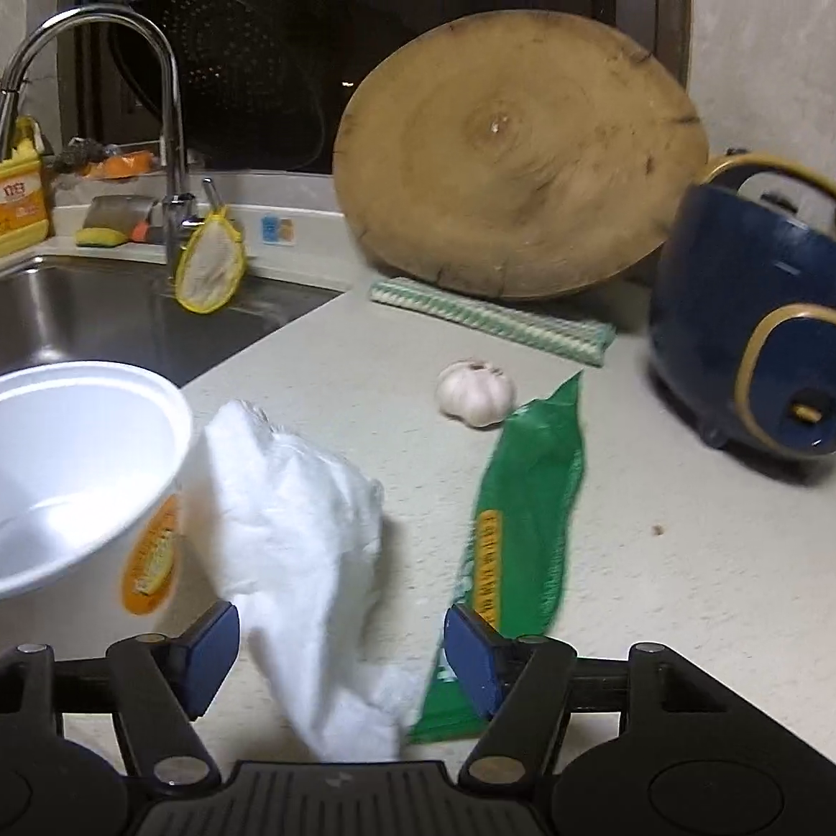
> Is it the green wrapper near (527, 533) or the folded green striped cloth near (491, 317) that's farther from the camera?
The folded green striped cloth, it's more distant.
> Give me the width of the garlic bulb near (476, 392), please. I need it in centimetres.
Something like 5 cm.
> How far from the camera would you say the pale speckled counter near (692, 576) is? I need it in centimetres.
It's about 24 cm away.
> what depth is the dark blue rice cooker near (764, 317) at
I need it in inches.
Looks like 10 in.
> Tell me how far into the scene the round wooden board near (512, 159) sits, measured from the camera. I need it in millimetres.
The depth is 427 mm.
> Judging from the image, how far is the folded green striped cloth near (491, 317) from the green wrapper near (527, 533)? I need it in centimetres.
28 cm
